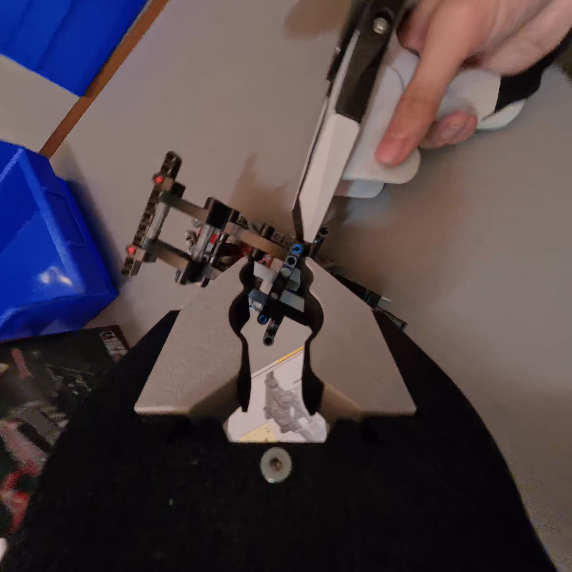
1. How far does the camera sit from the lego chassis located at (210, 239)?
About 0.165 meters.
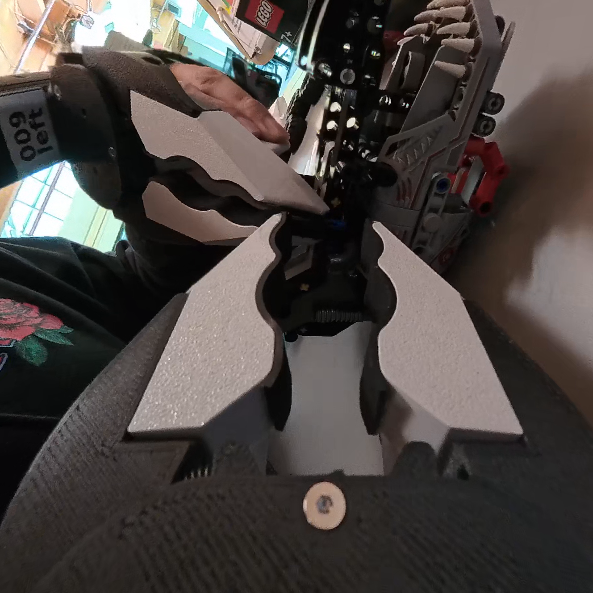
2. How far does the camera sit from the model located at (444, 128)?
About 0.120 meters.
